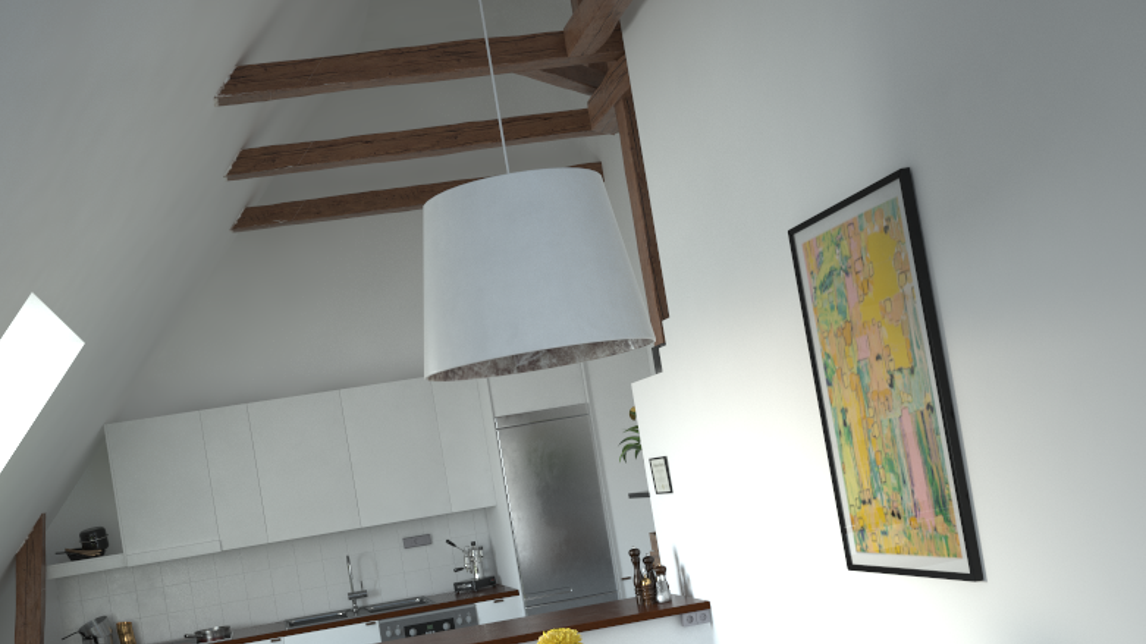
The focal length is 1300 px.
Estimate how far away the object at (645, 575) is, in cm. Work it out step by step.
Endpoints: (636, 547), (645, 606)
Real size ~ 28.8 cm
Size in pixels = sqrt((645 - 636)**2 + (606 - 547)**2) = 60 px
Depth = focal length * real size / size in pixels = 1300 * 28.8 / 60 = 624.0 cm
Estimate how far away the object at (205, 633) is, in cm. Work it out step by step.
Endpoints: (184, 638), (231, 630)
Real size ~ 30.4 cm
Size in pixels = sqrt((231 - 184)**2 + (638 - 630)**2) = 48 px
Depth = focal length * real size / size in pixels = 1300 * 30.4 / 48 = 823.3 cm
